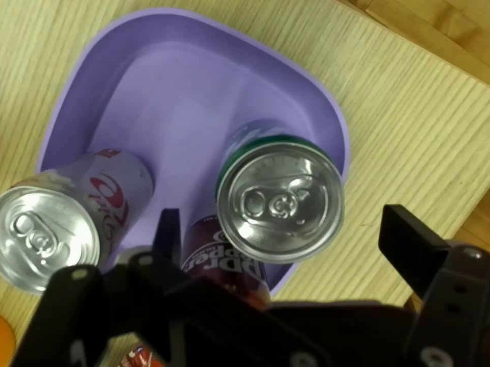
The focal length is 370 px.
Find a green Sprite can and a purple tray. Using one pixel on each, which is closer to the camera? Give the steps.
Green Sprite can: at (278, 185), depth ≈ 15.9 cm
Purple tray: at (174, 79), depth ≈ 25.6 cm
Comparison: 15.9 < 25.6
Closer to the camera: green Sprite can
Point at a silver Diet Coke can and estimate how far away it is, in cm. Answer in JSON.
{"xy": [58, 220], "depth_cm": 16.2}
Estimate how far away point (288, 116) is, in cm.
25.7
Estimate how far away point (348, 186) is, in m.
0.27
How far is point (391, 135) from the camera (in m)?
0.26
